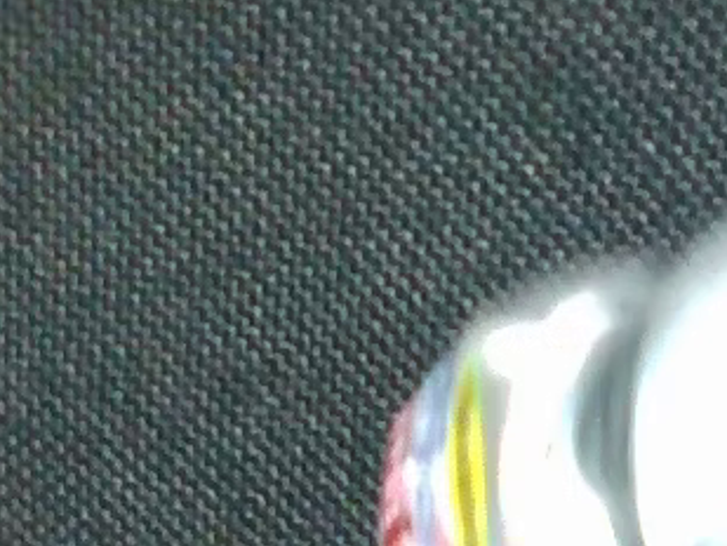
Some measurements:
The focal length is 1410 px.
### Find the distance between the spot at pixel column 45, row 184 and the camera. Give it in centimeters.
16.1

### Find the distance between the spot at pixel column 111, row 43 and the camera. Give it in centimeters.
15.7

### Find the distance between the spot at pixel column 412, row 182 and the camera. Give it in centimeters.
15.7

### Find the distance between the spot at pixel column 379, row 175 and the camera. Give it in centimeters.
15.7

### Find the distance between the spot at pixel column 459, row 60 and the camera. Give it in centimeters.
15.4

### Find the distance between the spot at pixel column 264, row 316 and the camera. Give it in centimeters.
16.1

